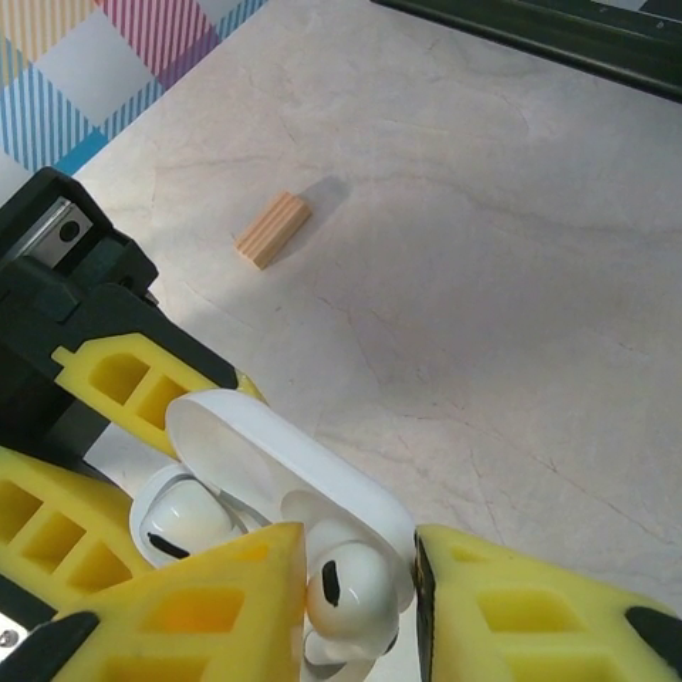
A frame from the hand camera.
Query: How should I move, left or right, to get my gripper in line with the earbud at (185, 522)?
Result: Left.
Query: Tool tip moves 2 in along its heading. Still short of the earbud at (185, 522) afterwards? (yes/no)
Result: No.
